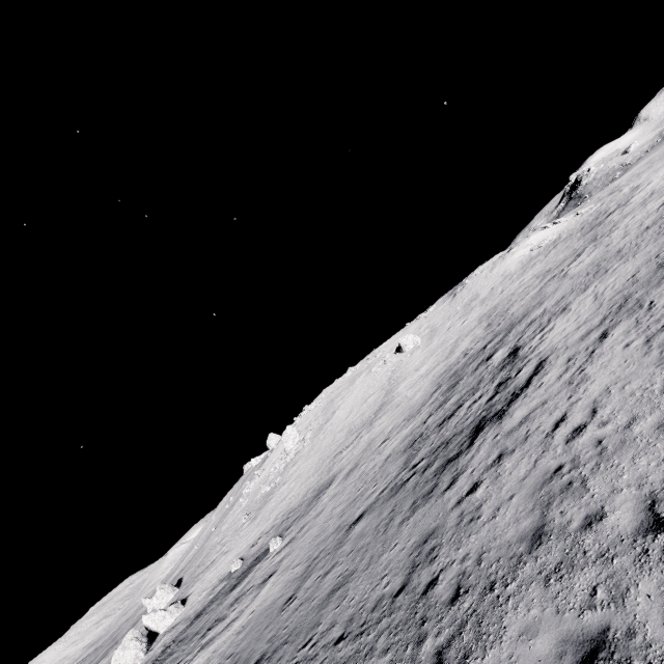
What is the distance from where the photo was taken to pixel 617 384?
9141 mm

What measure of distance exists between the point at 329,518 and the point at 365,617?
465 inches

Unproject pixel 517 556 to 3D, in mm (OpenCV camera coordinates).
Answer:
(3807, 4617, 6824)

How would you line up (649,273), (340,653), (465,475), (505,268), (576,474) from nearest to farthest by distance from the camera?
(576,474) < (340,653) < (465,475) < (649,273) < (505,268)

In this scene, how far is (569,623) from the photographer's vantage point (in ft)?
16.5

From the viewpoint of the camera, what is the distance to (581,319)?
15594mm

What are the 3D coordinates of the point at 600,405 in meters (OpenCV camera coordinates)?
(7.23, 1.97, 8.95)

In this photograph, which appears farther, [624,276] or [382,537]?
[624,276]

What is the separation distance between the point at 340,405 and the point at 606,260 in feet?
123

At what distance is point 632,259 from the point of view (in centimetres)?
1730

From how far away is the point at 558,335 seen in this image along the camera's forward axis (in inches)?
630

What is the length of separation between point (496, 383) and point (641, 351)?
7787mm

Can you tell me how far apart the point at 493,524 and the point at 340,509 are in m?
13.5

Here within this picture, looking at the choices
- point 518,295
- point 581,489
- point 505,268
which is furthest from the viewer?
point 505,268

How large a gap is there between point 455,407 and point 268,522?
25070mm

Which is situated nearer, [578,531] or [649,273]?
[578,531]

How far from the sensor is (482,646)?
18.9 feet

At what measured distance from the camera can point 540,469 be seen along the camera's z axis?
28.3ft

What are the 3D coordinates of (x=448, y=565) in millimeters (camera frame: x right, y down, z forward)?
(2884, 5781, 8203)

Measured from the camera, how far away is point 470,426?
14.9 metres

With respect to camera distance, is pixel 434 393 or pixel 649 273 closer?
pixel 649 273

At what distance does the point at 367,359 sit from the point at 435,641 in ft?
185

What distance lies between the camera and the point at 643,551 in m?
5.07
